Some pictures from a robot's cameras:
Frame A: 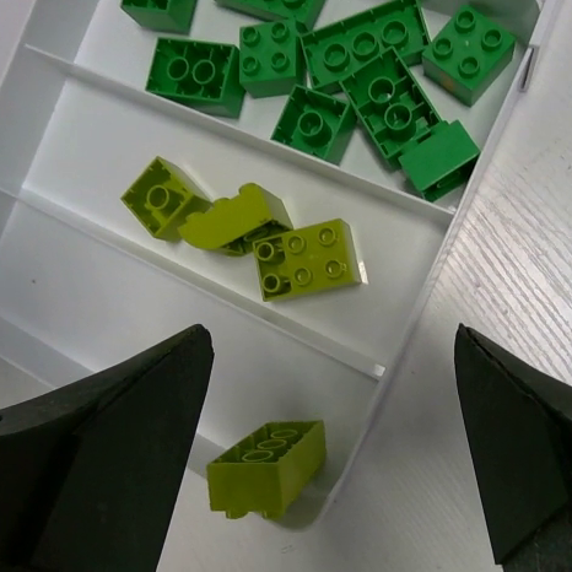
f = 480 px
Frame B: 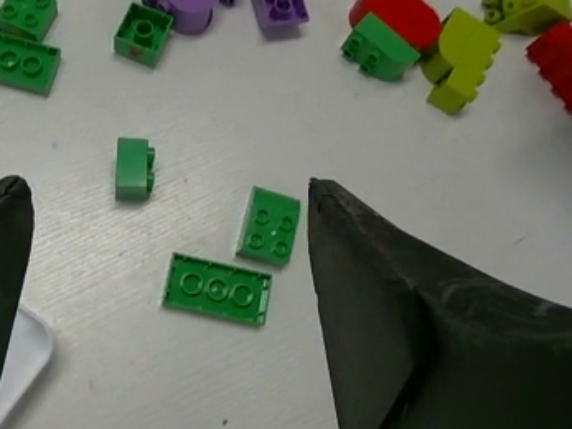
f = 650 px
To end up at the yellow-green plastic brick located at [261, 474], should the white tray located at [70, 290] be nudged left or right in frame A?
Right.
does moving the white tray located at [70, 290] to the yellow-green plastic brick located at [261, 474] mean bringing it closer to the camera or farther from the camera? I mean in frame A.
Closer.
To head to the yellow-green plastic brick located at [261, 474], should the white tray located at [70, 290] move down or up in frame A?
Down.
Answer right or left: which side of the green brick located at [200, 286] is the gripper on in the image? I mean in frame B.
Left.
